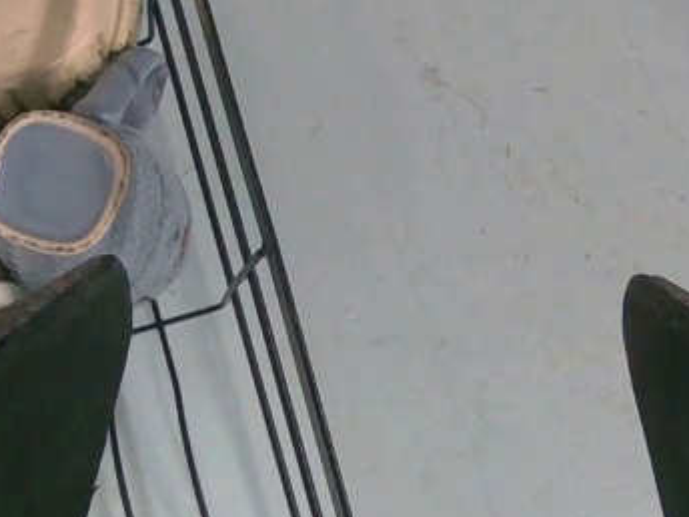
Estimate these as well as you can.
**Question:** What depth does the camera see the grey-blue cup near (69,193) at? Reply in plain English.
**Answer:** From the look of it, the grey-blue cup near (69,193) is 0.264 m from the camera.

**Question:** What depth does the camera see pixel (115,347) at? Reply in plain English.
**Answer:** From the look of it, pixel (115,347) is 0.150 m from the camera.

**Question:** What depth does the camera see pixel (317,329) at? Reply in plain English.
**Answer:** From the look of it, pixel (317,329) is 0.384 m from the camera.

